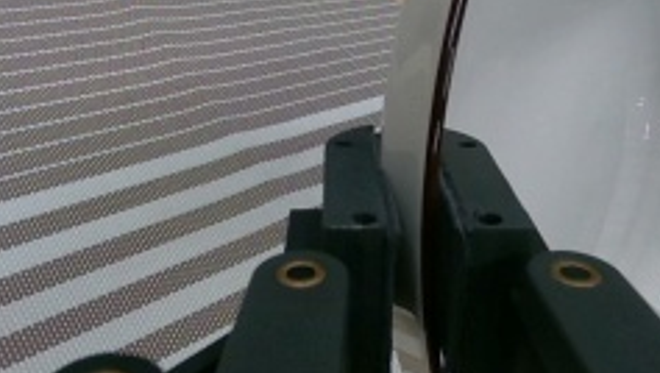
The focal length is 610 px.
How far does the point at x=382, y=215 lie from the point of view of this shot?
1: 8.0 cm 2: 16.7 cm 3: 3.9 cm 4: 1.9 cm
-> 1
what's the gap in depth from the point at x=577, y=299 to the point at x=324, y=54
1: 34.0 cm 2: 70.7 cm
-> 1
How far into the scene is the point at x=154, y=207, counting from the camera?
1: 41.8 cm 2: 18.2 cm 3: 27.6 cm
-> 3
Who's farther from the camera here, the point at x=343, y=343 or the point at x=483, y=18?
1: the point at x=343, y=343 2: the point at x=483, y=18
-> 2
How much is the distance from the point at x=343, y=343 to the point at x=382, y=215?
1: 4.1 cm 2: 1.2 cm 3: 2.3 cm
-> 3
